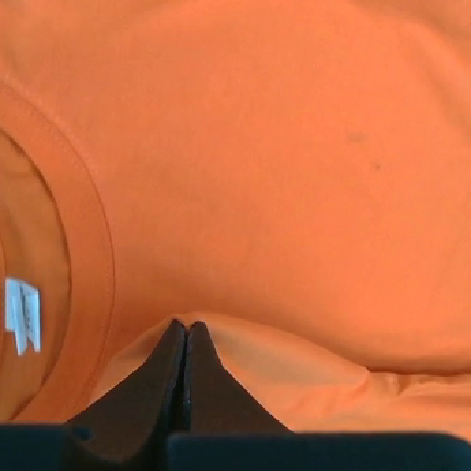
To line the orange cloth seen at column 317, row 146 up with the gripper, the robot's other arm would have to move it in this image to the left.
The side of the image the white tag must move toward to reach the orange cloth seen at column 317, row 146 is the right.
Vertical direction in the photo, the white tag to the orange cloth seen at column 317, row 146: up.
